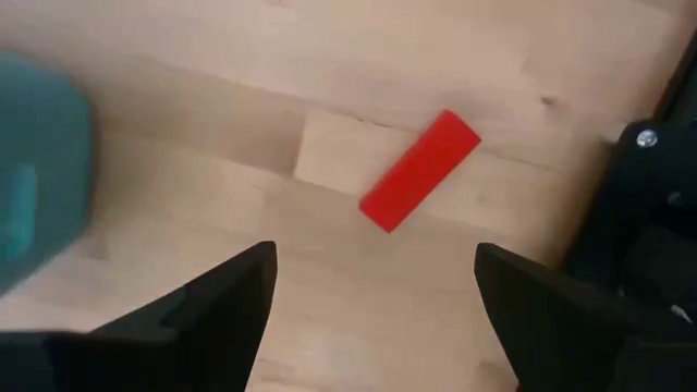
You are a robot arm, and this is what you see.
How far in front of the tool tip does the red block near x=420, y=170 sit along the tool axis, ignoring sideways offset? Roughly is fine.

Approx. 0.09 m.

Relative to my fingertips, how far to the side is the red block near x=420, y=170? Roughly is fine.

Right: 0.03 m.

